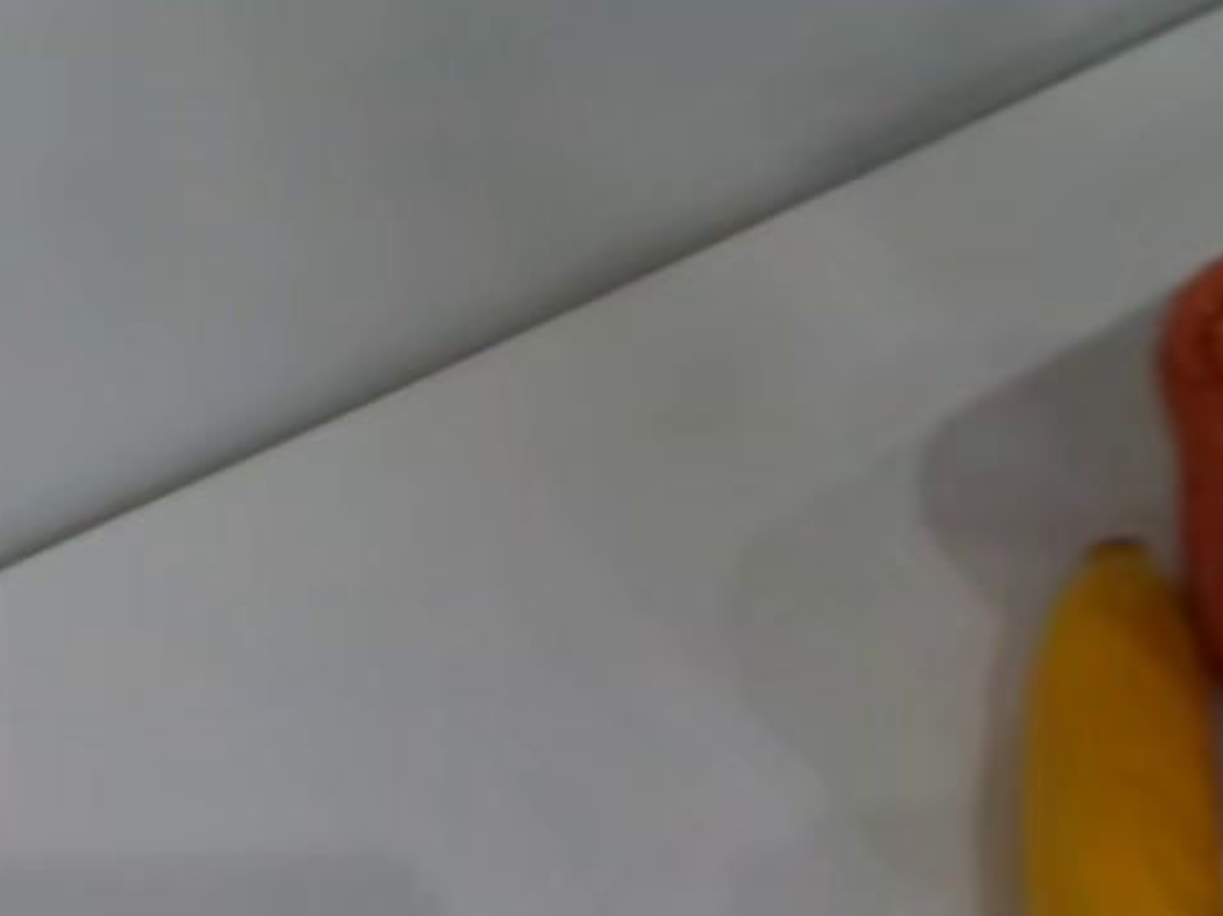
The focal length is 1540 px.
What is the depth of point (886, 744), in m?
0.357
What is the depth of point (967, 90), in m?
0.481
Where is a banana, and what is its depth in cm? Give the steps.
Position in the image: (1125, 861)
Endpoints: (1021, 866), (1219, 824)
Span in pixels = √((1219 − 1021)² + (866 − 824)²) = 202 px
Real span ≈ 4.1 cm
Depth = focal length × real span / span in pixels = 1540 × 4.1 / 202 = 31.3 cm
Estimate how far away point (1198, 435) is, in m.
0.299
